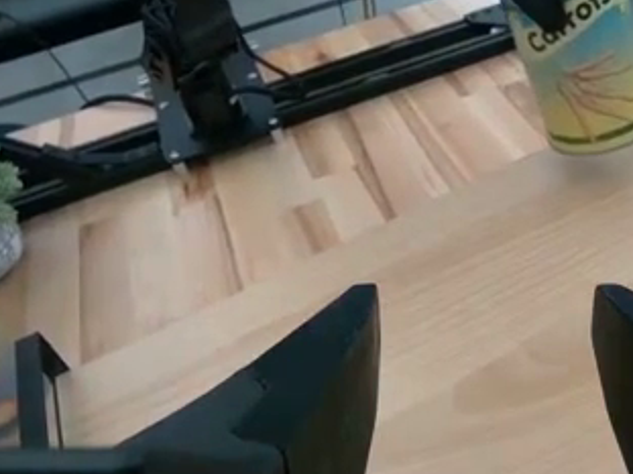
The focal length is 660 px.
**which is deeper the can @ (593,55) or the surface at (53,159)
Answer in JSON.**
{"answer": "surface at (53,159)"}

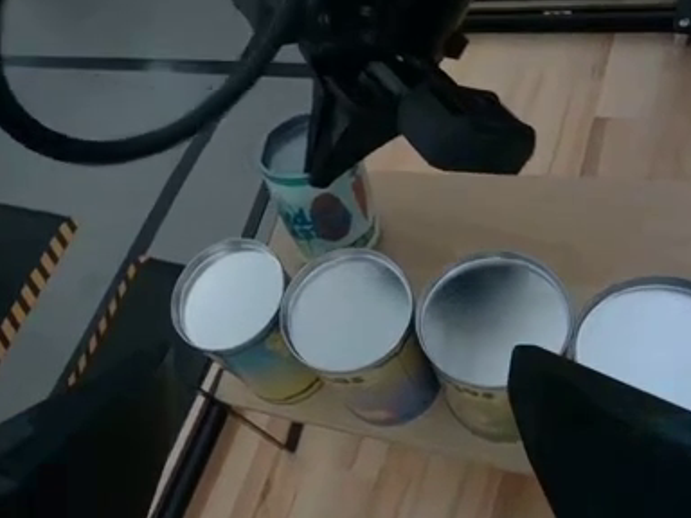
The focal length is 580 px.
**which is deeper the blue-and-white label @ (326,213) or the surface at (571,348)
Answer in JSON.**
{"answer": "blue-and-white label @ (326,213)"}

